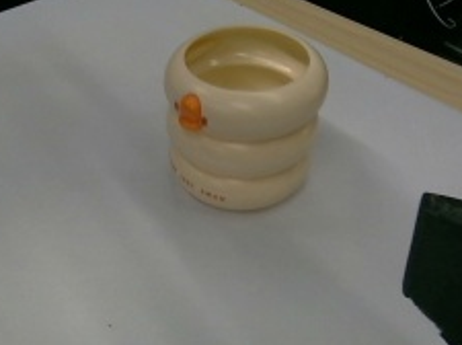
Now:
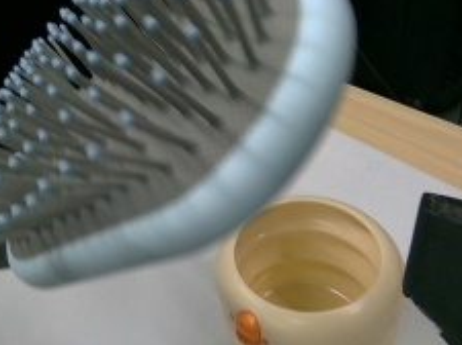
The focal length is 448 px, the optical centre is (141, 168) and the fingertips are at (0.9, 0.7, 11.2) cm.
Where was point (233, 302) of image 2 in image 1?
[178, 90]
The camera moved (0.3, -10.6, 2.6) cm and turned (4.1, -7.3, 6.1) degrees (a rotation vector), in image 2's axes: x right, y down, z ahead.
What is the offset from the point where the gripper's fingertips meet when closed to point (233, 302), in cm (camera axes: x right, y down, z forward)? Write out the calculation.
Match in image 1: (178, 90)
Lens distortion: small
Corrected for the turn = (178, 90) rotated by (-4.1, 7.3, -6.1) degrees = (229, 115)
Shift in y = 115 - 302 = -187 px
Pixels from centre = 115 - 168 = -53 px
Depth = (focal length * move down - pixels from centre * move ahead) / shift = (448 * (-10.6) - (-53) * 2.6) / (-187) = (-4748.8 - (-137.8)) / (-187) = -4611 / (-187) = 24.7 cm
Right of the camera = (x - centre x) * depth / focal length = (233 - 141) * 24.7 / 448 = 5.1 cm
Down from the camera = (y - centre y) * depth / focal length = (302 - 168) * 24.7 / 448 = 7.4 cm
From the fingertips = (right, down, depth) - fingertips = (5.1, 7.4, 24.7) - (0.9, 0.7, 11.2) = (4.2, 6.7, 13.5) cm
Between the fingers? no
